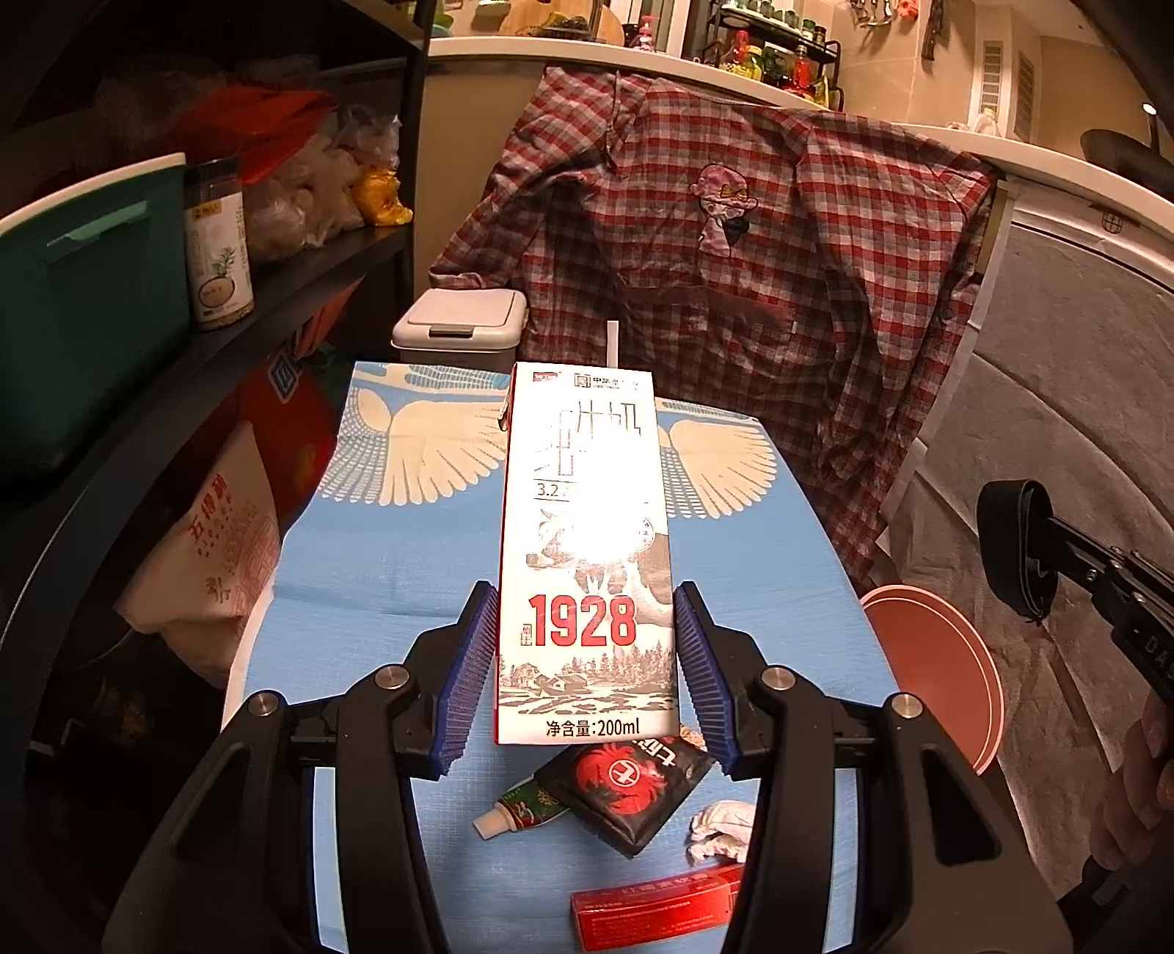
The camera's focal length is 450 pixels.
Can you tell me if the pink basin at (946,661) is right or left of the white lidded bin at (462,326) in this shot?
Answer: right
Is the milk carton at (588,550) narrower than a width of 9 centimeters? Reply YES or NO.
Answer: YES
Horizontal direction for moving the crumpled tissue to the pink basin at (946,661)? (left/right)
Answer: right
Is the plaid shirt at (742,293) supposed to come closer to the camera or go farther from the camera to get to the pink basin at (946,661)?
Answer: closer
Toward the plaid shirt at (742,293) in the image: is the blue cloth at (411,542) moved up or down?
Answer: up
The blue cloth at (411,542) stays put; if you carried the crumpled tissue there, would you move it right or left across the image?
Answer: left
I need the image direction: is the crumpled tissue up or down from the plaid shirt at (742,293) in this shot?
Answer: down
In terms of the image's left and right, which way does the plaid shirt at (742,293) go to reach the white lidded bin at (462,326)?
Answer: left
